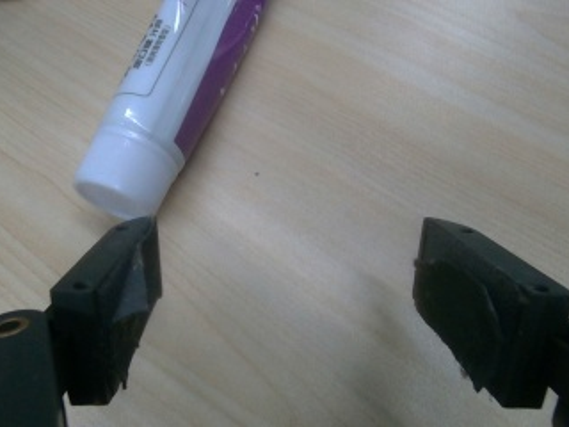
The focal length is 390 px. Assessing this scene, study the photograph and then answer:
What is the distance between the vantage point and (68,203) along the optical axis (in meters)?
0.136

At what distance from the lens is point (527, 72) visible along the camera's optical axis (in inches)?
6.48

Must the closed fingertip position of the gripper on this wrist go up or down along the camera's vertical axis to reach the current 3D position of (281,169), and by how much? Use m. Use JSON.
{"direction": "up", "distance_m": 0.025}

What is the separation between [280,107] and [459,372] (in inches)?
4.34

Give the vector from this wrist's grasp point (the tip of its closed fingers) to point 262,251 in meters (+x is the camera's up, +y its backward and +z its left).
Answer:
(-0.004, -0.018, 0.007)

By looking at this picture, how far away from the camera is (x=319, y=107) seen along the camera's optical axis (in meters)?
0.155

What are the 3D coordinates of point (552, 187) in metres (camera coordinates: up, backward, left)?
(0.009, -0.144, -0.094)

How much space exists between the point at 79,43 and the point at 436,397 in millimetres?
197

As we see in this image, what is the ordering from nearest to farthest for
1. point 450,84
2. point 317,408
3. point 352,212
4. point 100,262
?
point 100,262
point 317,408
point 352,212
point 450,84

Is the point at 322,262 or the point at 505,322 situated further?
the point at 322,262

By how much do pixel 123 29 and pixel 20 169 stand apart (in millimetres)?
80

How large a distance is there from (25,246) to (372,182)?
126 millimetres

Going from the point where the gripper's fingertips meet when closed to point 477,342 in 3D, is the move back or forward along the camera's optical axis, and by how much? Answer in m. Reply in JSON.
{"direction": "back", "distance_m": 0.035}

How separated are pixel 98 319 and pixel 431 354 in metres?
0.098

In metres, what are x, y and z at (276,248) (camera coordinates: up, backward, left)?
(-0.012, -0.132, 0.003)

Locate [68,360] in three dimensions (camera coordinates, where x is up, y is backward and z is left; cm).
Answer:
(-2.5, -6.2, 3.7)

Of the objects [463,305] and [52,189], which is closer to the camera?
[463,305]

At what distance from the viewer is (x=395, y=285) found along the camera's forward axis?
12.8 cm

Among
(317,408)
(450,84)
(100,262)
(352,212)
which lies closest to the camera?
(100,262)

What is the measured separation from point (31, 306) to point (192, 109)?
0.085 meters

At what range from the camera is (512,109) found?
0.516 ft

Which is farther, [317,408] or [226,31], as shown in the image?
[226,31]

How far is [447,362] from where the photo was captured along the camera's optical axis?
0.119 metres

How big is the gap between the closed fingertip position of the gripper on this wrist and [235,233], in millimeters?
26

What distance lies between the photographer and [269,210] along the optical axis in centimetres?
13.7

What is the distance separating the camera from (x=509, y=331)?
69mm

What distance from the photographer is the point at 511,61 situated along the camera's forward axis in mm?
167
